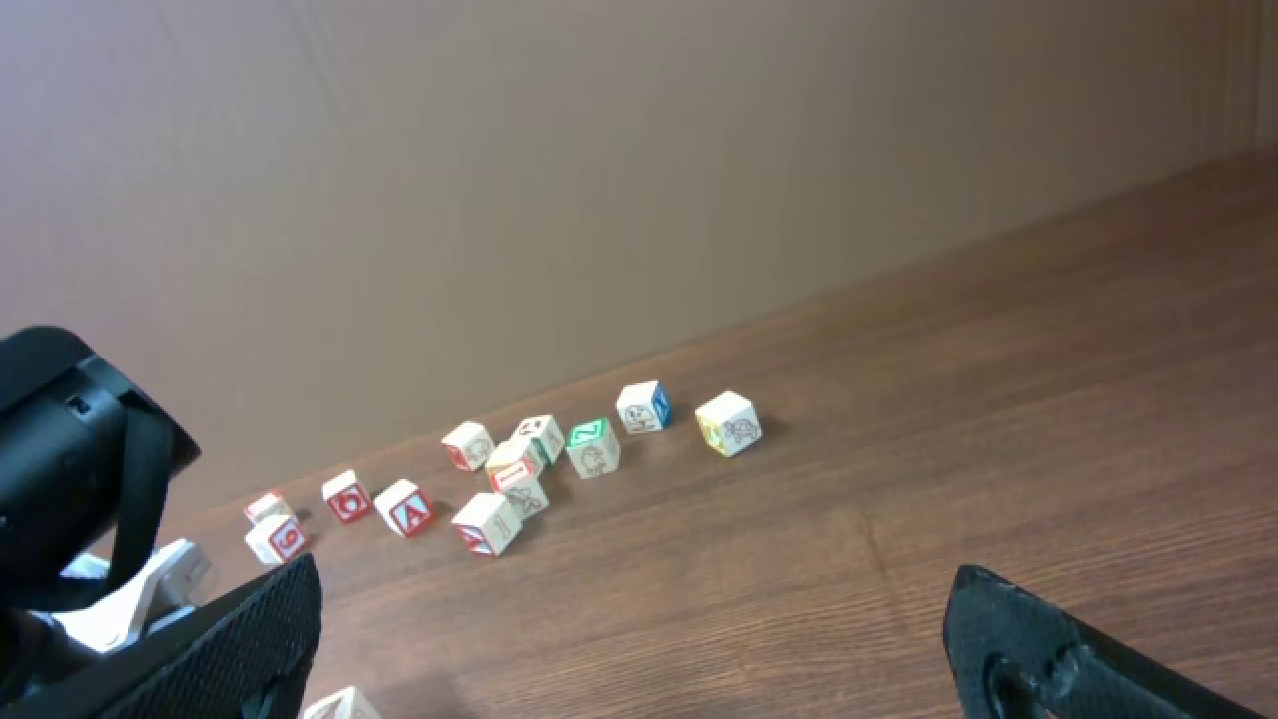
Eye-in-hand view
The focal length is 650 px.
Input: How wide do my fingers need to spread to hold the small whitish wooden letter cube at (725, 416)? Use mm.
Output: ~40 mm
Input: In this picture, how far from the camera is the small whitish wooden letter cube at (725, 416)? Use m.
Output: ~0.444 m
